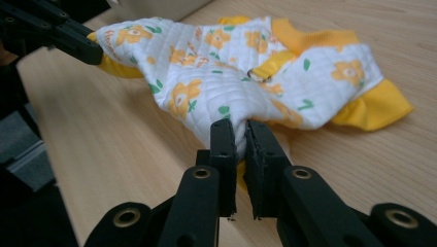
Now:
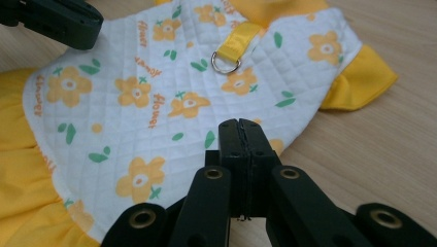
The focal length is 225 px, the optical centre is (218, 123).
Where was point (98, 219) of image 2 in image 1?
hidden
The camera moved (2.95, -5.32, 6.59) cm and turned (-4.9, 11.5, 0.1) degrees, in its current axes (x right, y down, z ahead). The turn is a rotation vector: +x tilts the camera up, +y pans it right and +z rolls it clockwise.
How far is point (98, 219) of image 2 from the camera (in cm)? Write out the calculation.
Same point in image 1: hidden, so can't triangulate
Estimated depth ≈ 11.9 cm
